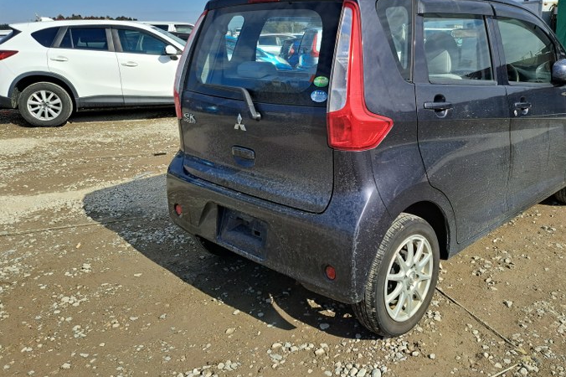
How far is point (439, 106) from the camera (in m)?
1.972
